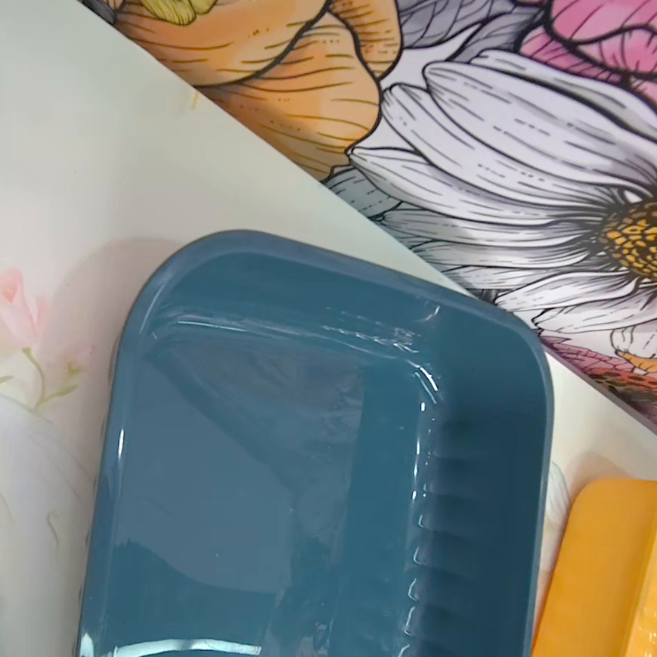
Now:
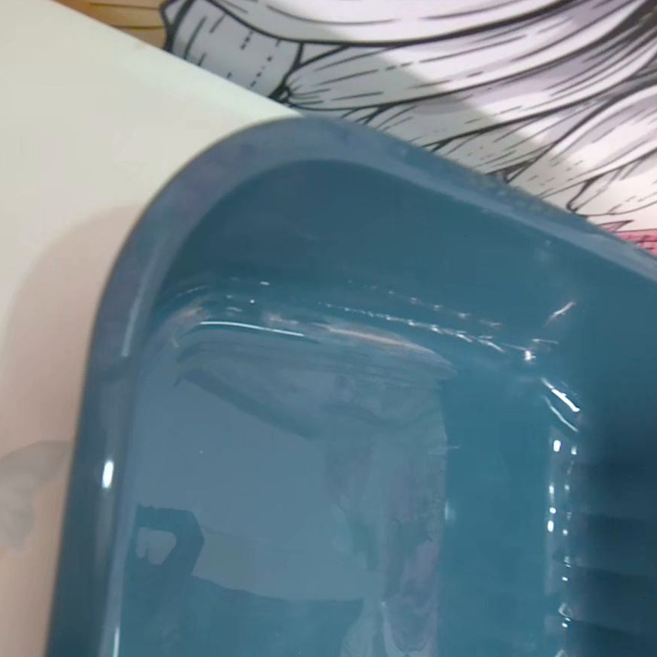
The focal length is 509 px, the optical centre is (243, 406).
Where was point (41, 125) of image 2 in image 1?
[266, 218]
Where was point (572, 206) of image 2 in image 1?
[534, 319]
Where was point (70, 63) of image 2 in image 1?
[285, 188]
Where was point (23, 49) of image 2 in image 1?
[265, 177]
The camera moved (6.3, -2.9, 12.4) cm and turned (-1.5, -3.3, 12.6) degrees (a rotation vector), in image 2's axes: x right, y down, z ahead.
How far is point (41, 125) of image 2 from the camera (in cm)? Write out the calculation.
Match in image 1: (266, 218)
Lens distortion: small, but non-square pixels can throw off triangulation
Estimated depth ≈ 14.3 cm
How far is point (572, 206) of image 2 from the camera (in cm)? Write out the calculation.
Match in image 1: (534, 319)
Lens distortion: small, but non-square pixels can throw off triangulation
Estimated depth ≈ 25.7 cm
